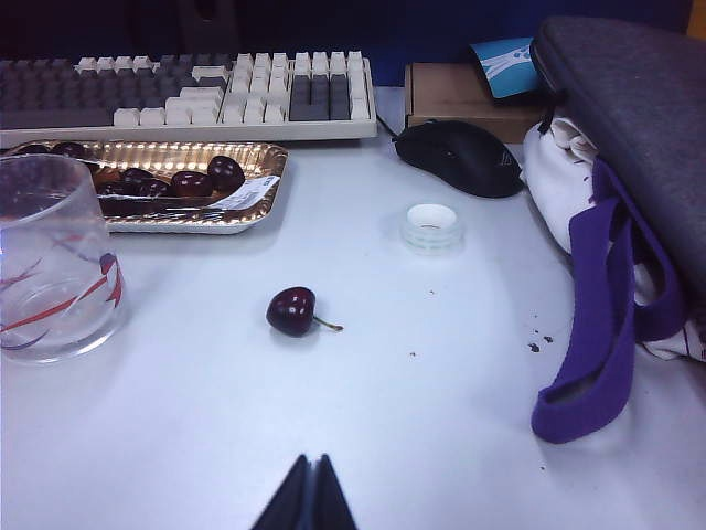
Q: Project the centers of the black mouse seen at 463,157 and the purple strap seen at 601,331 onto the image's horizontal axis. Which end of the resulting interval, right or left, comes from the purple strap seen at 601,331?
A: Right.
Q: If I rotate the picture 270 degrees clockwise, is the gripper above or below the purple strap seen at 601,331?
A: Below.
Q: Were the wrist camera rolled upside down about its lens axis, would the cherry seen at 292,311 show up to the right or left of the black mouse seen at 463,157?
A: Right.
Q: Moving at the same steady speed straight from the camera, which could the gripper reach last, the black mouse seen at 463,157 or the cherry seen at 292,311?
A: The black mouse.
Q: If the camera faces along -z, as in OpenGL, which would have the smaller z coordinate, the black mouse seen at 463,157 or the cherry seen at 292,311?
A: The black mouse.
